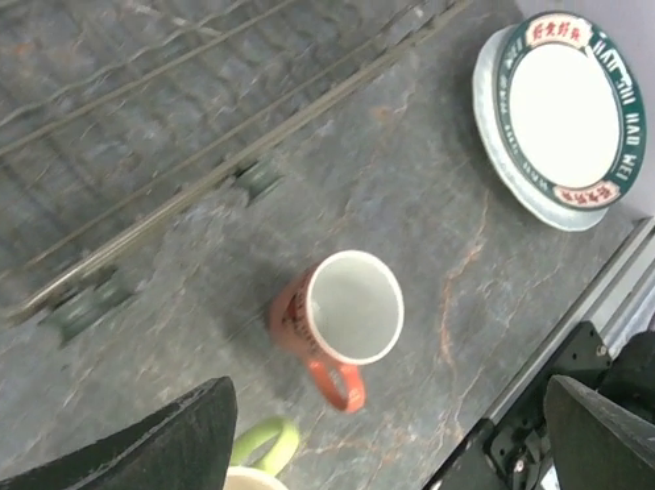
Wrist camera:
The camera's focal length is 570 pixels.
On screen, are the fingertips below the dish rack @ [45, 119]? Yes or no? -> Yes.
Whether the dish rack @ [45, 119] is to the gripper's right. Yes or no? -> no
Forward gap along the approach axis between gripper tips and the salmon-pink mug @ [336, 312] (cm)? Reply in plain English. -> Depth-wise, along the approach, the salmon-pink mug @ [336, 312] lies in front of the fingers by 16.4 centimetres.
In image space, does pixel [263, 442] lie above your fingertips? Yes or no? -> No.
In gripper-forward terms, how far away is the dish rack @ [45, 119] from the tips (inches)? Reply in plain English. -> The gripper's remaining advance to be level with the dish rack @ [45, 119] is 9.0 inches.
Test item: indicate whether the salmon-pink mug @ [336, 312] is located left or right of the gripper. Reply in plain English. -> To grasp the salmon-pink mug @ [336, 312], the jaws have to slide left.
